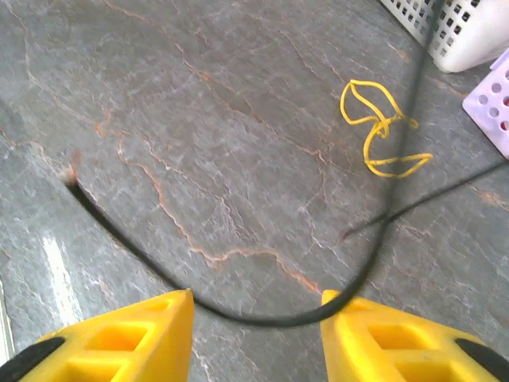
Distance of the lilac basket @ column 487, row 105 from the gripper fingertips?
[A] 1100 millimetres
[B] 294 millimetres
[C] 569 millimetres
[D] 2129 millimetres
[B]
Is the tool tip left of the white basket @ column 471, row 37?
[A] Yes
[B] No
[A]
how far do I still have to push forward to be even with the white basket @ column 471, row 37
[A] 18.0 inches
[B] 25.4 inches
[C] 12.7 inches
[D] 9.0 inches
[D]
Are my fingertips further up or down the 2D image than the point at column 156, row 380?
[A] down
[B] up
[B]
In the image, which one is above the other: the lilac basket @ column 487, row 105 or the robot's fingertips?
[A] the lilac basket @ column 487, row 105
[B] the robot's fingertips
[A]
